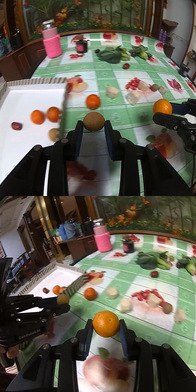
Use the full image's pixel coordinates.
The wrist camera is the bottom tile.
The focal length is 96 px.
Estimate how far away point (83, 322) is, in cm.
20.3
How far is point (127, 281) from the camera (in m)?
0.268
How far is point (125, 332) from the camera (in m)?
0.090
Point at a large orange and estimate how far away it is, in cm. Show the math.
Location: (106, 324)
Endpoints: (92, 324), (119, 324)
Span in the image = 119 - 92 = 27 px
Actual span ~ 3.1 cm
Distance from the camera = focal length * actual span / span in the image = 96 * 3.1 / 27 = 11.0 cm
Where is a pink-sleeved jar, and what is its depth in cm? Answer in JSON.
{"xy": [103, 237], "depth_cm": 40.6}
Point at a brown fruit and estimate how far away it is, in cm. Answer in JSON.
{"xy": [62, 299], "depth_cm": 16.9}
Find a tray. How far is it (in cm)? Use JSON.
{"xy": [65, 274], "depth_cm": 35.8}
